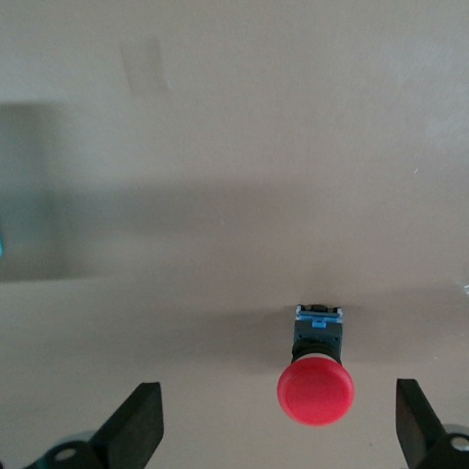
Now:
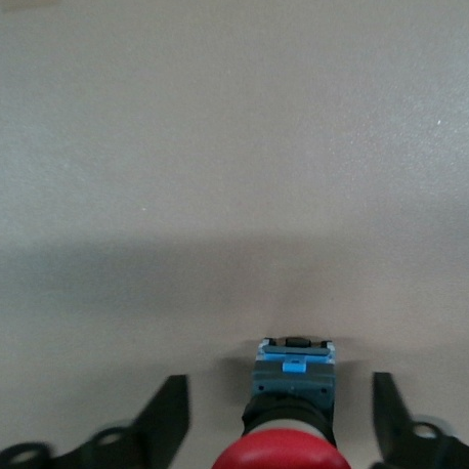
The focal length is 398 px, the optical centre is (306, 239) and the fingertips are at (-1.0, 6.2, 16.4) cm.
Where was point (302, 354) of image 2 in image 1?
[322, 316]
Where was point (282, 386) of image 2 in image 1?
[312, 335]
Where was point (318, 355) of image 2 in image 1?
[332, 317]
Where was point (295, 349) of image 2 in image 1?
[318, 313]
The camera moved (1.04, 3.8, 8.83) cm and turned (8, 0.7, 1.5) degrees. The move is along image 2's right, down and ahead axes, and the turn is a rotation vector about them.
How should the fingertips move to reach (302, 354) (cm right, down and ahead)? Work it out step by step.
Match in image 1: (322, 316)
Lens distortion: small
With the camera's turn undone = (322, 316) rotated by (-8, -0.7, -1.5) degrees = (320, 375)
Disparity in y = 375 - 354 = 21 px
Pixels from centre = 375 - 239 = 136 px
Depth = (focal length · move down - pixels from centre · move ahead) / disparity = (398 · 3.8 - 136 · 8.83) / 21 = (1512.4 - 1200.88) / 21 = 311.52 / 21 = 14.8 cm
Right of the camera = (x - centre x) · depth / focal length = (302 - 306) · 14.8 / 398 = -0.1 cm
Down from the camera = (y - centre y) · depth / focal length = (354 - 239) · 14.8 / 398 = 4.3 cm
From the fingertips = (right, down, depth) - fingertips = (-0.1, 4.3, 14.8) - (-1.0, 6.2, 16.4) = (0.9, -1.9, -1.6) cm
Would the fingertips close on that exact spot? no
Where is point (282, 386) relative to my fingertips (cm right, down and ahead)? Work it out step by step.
Match in image 1: (312, 335)
Lens distortion: small
With the camera's turn undone = (312, 335) rotated by (-8, -0.7, -1.5) degrees = (311, 396)
Disparity in x = 311 - 282 = 29 px
Pixels from centre = 311 - 306 = 5 px
Depth = (focal length · move right - pixels from centre · move ahead) / disparity = (398 · 1.04 - 5 · 8.83) / 29 = (413.92 - 44.15) / 29 = 369.77 / 29 = 12.8 cm
Right of the camera = (x - centre x) · depth / focal length = (282 - 306) · 12.8 / 398 = -0.8 cm
Down from the camera = (y - centre y) · depth / focal length = (386 - 239) · 12.8 / 398 = 4.7 cm
From the fingertips = (right, down, depth) - fingertips = (-0.8, 4.7, 12.8) - (-1.0, 6.2, 16.4) = (0.2, -1.5, -3.6) cm
Would the fingertips close on that exact spot? no
